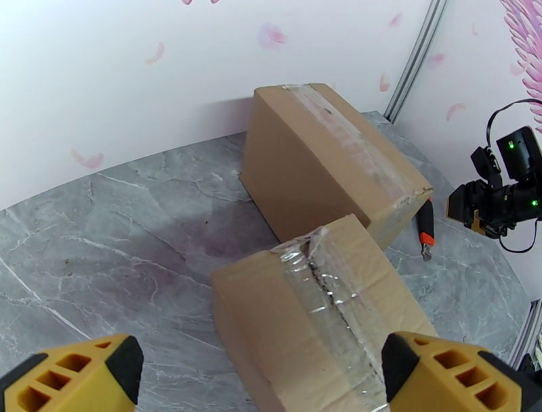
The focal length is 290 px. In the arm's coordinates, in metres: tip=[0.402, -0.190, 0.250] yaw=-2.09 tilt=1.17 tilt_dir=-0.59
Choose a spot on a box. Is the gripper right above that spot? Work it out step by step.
Box: at (318, 165)
Going straight down, the gripper lands at: (229, 388)
Gap right in the picture ≈ 0.068 m
Gap up in the picture ≈ 0.198 m
Picture right, in the arm's axes = (cos(yaw), sin(yaw)) = (cos(-2.09), sin(-2.09)) = (-0.496, -0.868)
Picture up, in the arm's axes = (-sin(yaw), cos(yaw)) = (0.868, -0.496)
Move = gap right × picture right + gap up × picture up = 0.068 × (-0.496, -0.868) + 0.198 × (0.868, -0.496) = (0.138, -0.157) m
Target = tip + move = (0.402, -0.190) + (0.138, -0.157) = (0.540, -0.347) m
Distance to move = √(0.138² + (-0.157)²) = 0.209 m
Lined up (within 0.02 m)? 0.209 ≥ 0.02, so no
